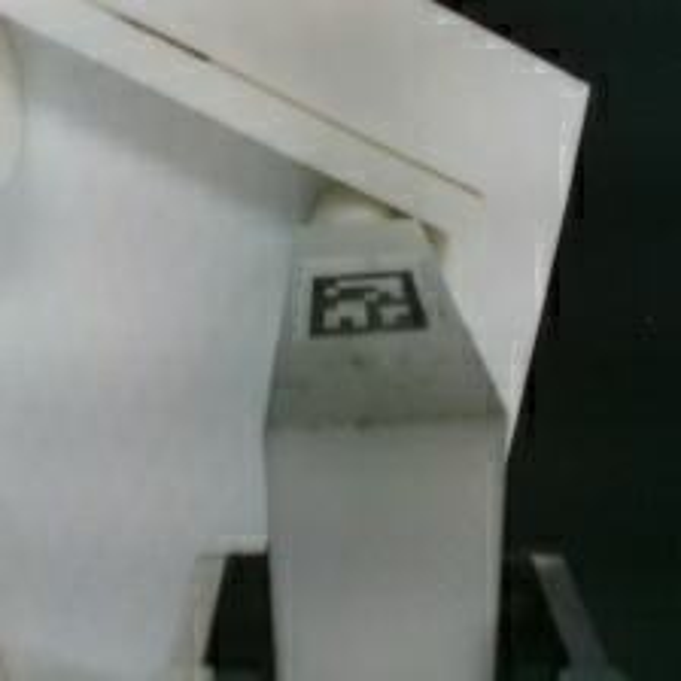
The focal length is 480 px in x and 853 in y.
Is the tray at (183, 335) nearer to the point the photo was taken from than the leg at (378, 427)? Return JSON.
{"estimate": false}
